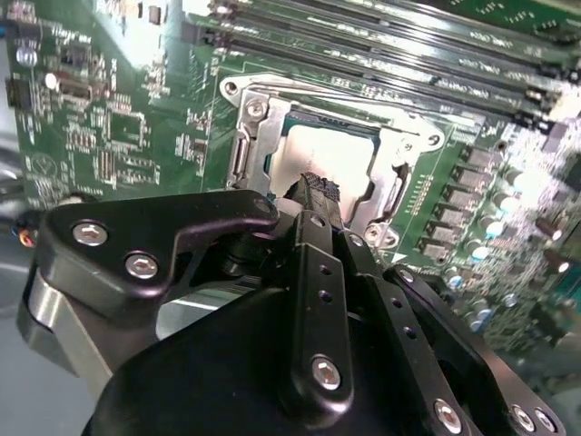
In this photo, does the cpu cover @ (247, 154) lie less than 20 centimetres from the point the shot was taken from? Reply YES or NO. YES.
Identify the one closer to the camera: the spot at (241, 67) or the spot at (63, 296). The spot at (63, 296).
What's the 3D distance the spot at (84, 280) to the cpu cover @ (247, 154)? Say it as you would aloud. Eleven centimetres.
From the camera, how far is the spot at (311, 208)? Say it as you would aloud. Fourteen centimetres.
